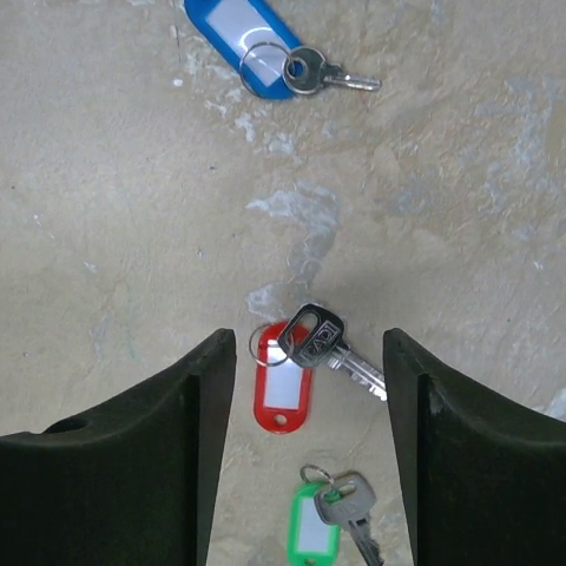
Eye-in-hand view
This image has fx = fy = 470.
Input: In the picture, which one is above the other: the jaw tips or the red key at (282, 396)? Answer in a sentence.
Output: In the picture, the jaw tips are above the red key at (282, 396).
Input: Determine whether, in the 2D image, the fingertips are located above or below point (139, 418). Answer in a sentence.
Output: The fingertips appear above point (139, 418) in the 2D image.
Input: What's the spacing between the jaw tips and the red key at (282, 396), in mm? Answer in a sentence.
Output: The straight-line distance between the gripper tips and the red key at (282, 396) is 48 mm.
